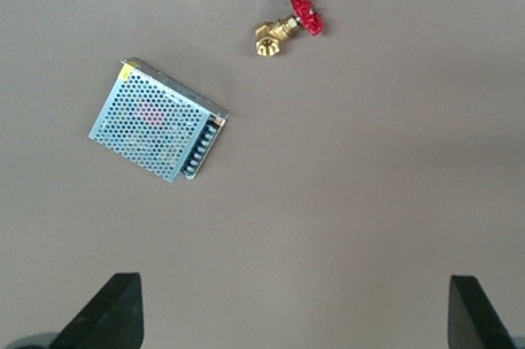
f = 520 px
Hey, is the red valve within 20 cm of your fingertips right now?

Nope.

